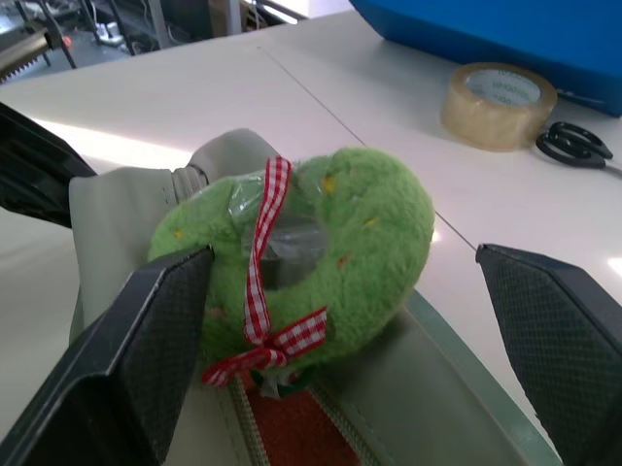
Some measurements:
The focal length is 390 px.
Is it the spot at pixel (557, 379) or the spot at pixel (165, 256) that's farther from the camera?
Answer: spot at pixel (165, 256)
Find the distance between the green plush keychain near (370, 233) and the camera. Measure in mm. Just the number.
Answer: 96
What distance separates the spot at pixel (601, 319) from the camera, in mm? Just the number.
Answer: 62
Which is farther from the spot the photo was taken from, the spot at pixel (166, 208) or the spot at pixel (372, 237)?
Answer: spot at pixel (166, 208)
Range to the spot at pixel (578, 382), in mm? Just the number.
Answer: 64
What's the range from the camera to the spot at pixel (513, 358), in mm? Just the number.
Answer: 85
